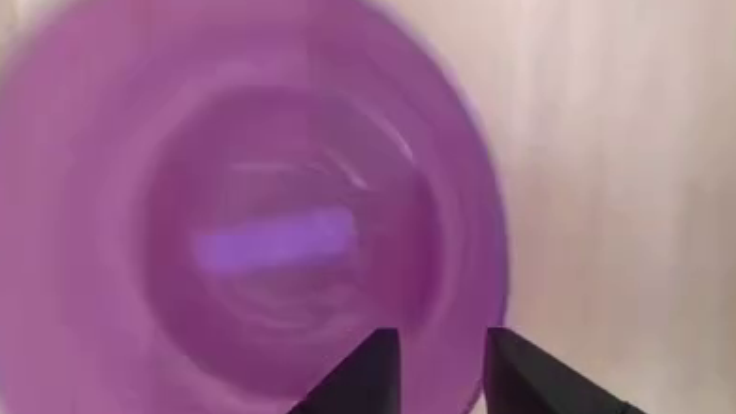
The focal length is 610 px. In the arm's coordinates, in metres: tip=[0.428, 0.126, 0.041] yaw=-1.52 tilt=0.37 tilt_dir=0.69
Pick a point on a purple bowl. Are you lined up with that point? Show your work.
Purple bowl: pixel (232, 204)
Spot straight below the gripper: (478, 307)
Gap right in the image ~ -0.065 m
Gap up in the image ~ 0.026 m
Image right, in the arm's axes = (cos(yaw), sin(yaw)) = (cos(-1.52), sin(-1.52)) = (0.051, -0.999)
Image up, in the arm's axes = (-sin(yaw), cos(yaw)) = (0.999, 0.051)
Move = gap right * image right + gap up * image up = -0.065 * (0.051, -0.999) + 0.026 * (0.999, 0.051) = (0.023, 0.066) m
New position = tip + move = (0.428, 0.126) + (0.023, 0.066) = (0.451, 0.192) m
Length of the move = sqrt(0.023**2 + 0.066**2) = 0.070 m
Lined up (within 0.02 m)? 0.070 >= 0.02, so no
